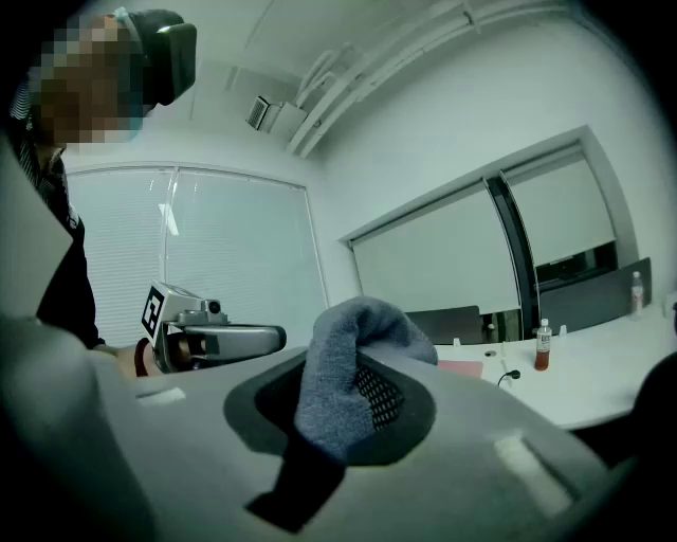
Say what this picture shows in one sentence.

A wide-angle view of a white-walled office-like room shows a grey-blue fabric item in the foreground, a person holding a gripper-like device on the left, and a white table on the right.

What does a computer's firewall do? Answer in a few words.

Filters network traffic

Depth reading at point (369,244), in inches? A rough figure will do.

57 inches.

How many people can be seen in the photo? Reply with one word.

One

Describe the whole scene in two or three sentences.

The photo is a fisheye view of a room with white walls, large covered windows or glass panels, and pipes near the ceiling. A person wearing dark clothing and a device on their head stands at the left, with a gripper-like device that carries a black-and-white marker near their hand. A grey-blue piece of fabric is in the foreground, and drink bottles stand on a white table to the right.

